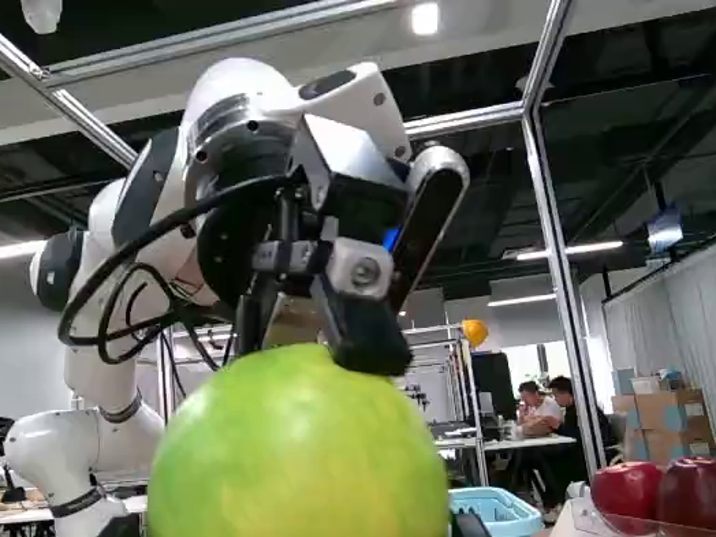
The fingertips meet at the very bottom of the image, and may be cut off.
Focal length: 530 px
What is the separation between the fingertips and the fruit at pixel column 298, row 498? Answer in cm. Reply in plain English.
The fruit at pixel column 298, row 498 is located 5.4 cm from the end effector's fingertips.
